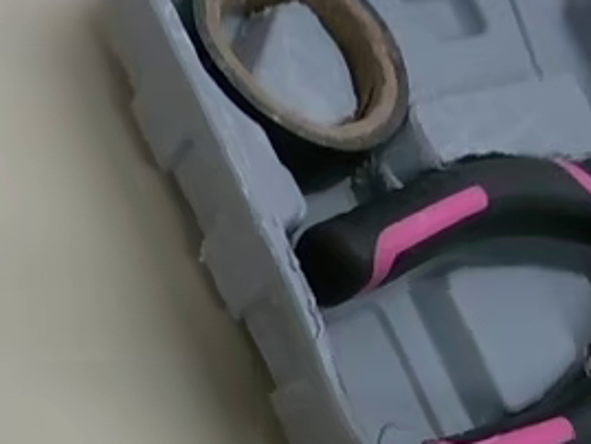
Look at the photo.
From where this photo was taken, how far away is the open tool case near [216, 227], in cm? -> Around 13.0cm.
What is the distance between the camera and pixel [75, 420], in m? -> Around 0.116m.
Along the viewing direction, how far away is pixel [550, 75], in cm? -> Around 19.5cm.
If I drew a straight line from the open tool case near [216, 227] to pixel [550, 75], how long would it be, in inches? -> Around 3.9in.
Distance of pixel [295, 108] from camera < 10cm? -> No.
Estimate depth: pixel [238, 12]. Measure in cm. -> Around 15.3cm.
